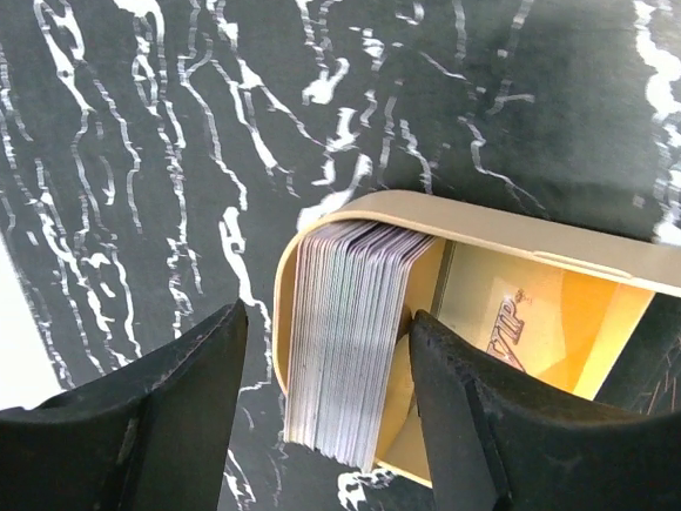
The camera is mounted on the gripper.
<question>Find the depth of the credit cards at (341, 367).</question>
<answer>approximately 5.7 inches</answer>
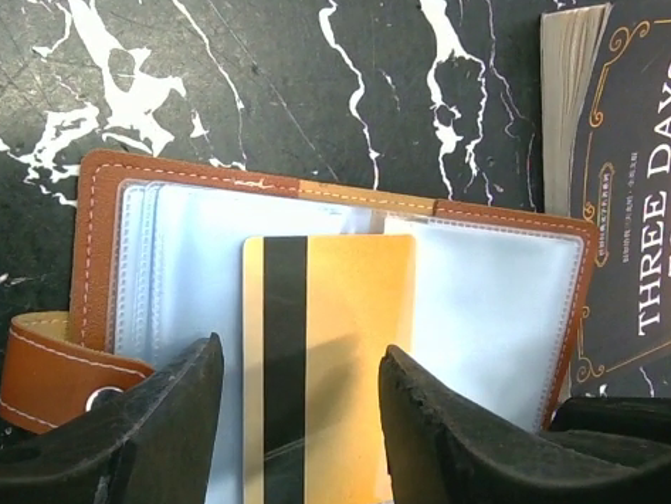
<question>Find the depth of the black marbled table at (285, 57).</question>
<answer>approximately 6.1 inches</answer>
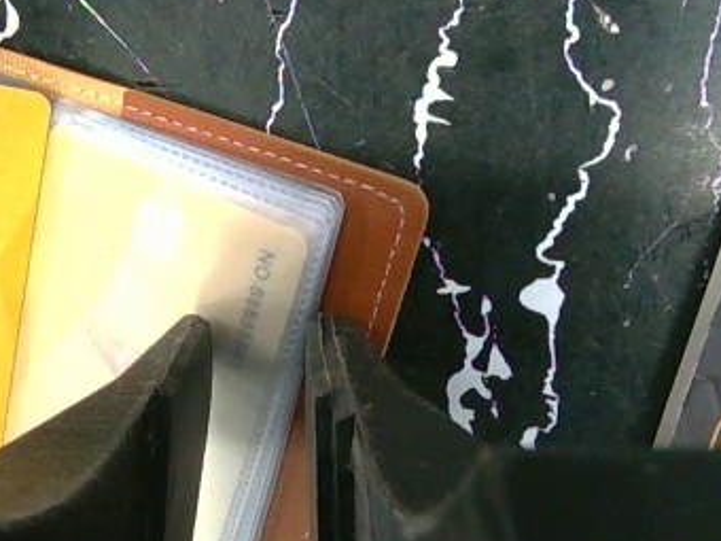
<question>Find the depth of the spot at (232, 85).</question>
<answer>approximately 5.6 inches</answer>
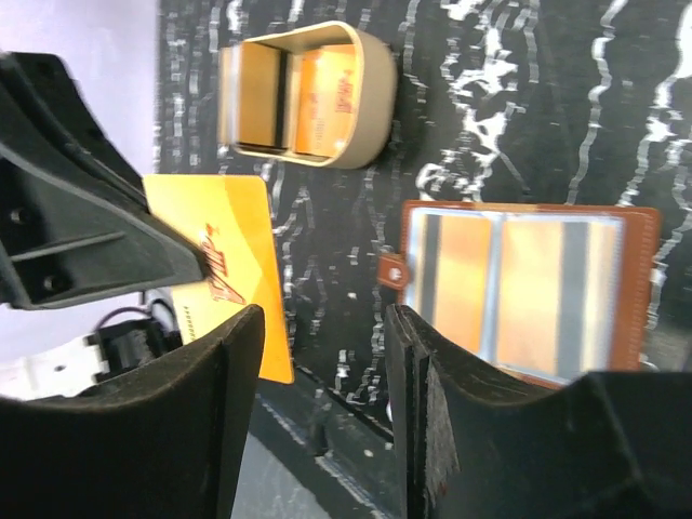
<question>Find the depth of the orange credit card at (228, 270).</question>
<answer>approximately 6.3 inches</answer>
